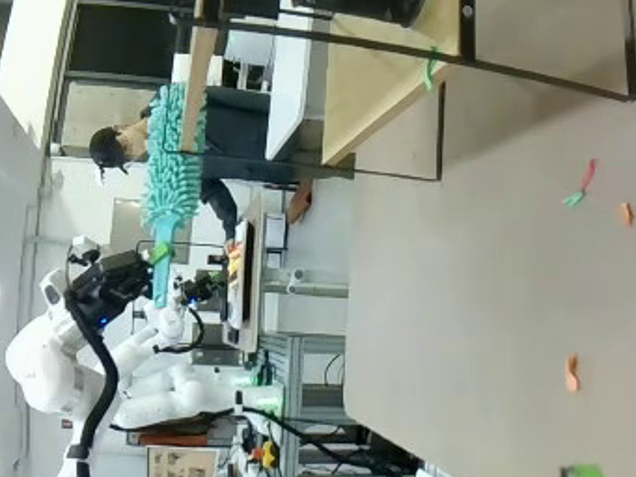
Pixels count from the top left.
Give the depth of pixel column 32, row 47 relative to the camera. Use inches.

200.0 in

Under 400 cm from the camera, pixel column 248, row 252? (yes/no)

Yes

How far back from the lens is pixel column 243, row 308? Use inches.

95.9 in

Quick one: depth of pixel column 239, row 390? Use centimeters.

252.9 cm

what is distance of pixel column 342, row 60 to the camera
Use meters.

0.777 m

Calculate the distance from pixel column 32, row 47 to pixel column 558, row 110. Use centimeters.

538.0 cm

